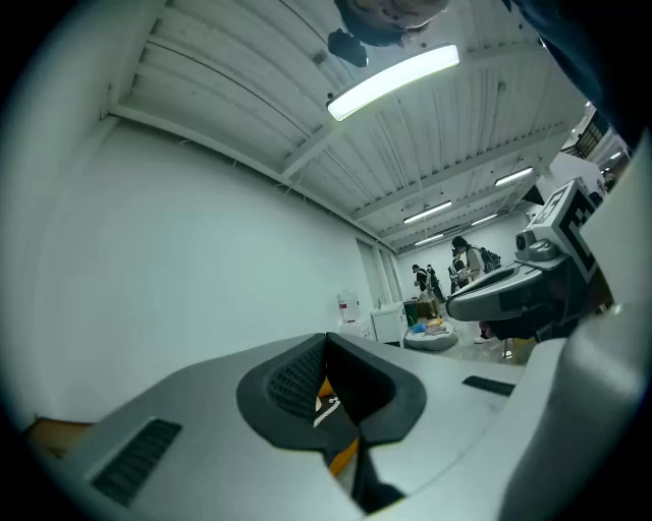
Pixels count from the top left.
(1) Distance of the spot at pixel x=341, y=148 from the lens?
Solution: 168.8 cm.
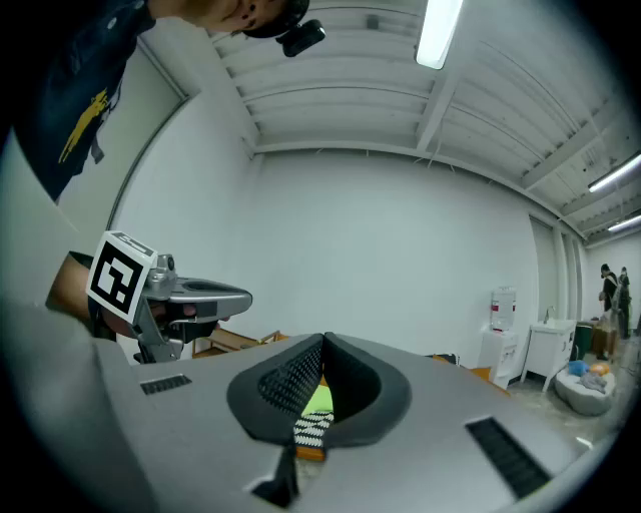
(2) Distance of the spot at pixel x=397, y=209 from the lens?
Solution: 152.2 cm.
